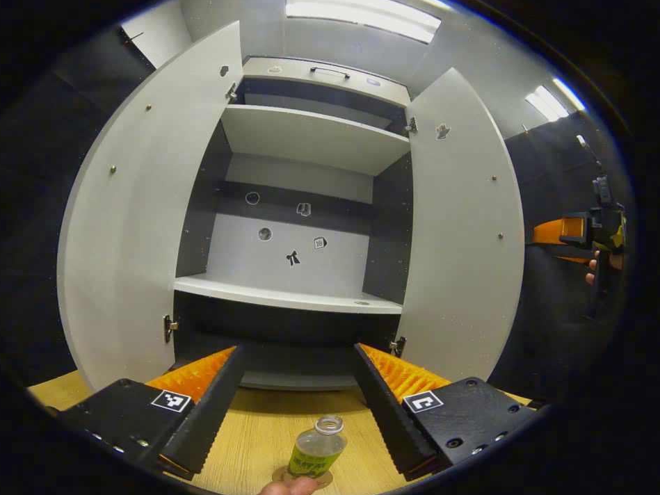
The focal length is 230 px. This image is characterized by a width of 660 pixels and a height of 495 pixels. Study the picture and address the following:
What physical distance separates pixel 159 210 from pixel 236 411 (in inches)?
20.91

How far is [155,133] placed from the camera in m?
0.174

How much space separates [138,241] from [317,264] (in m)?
0.530

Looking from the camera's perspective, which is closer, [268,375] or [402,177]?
[268,375]

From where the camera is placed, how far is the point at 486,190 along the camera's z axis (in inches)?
10.73

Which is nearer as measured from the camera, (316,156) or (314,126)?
(314,126)

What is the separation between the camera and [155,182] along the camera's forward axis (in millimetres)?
214

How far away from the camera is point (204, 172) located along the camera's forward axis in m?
0.431

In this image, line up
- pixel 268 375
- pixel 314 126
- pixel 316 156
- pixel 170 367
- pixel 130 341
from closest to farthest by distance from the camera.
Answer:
pixel 130 341 → pixel 170 367 → pixel 268 375 → pixel 314 126 → pixel 316 156

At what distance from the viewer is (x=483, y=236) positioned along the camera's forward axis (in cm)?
27.7

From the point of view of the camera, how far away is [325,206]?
700mm

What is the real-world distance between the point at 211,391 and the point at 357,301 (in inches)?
17.40

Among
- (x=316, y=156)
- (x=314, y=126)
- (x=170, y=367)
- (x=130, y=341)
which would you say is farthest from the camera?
(x=316, y=156)

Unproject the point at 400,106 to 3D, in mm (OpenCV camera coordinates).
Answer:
(230, -478, 521)

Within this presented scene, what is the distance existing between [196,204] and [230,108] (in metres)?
0.286

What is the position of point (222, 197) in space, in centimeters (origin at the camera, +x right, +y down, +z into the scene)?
(-32.8, -18.1, 61.7)

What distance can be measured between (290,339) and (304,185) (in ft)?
1.840

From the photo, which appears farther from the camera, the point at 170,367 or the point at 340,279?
the point at 340,279

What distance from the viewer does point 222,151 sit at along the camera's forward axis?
522 mm

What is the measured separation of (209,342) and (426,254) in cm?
58.0

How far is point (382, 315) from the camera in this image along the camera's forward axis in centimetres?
52.5

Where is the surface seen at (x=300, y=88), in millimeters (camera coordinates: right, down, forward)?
(-64, -527, 487)

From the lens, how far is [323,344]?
64.3 centimetres
